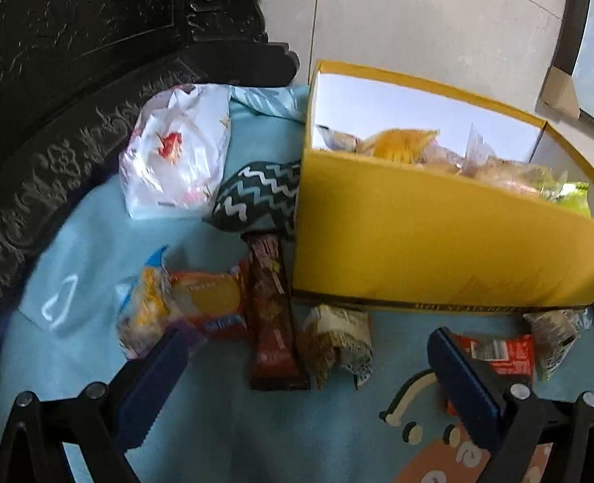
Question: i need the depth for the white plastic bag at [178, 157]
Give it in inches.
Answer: 10 in or so.

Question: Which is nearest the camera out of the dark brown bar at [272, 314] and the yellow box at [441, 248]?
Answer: Looks like the yellow box.

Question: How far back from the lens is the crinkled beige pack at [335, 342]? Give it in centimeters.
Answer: Close to 14 cm.

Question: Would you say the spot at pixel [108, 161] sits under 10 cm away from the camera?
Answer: No.

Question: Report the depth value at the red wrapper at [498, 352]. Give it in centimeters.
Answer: That's 16 cm.

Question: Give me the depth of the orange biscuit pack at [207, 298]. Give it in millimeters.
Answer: That's 178 mm.

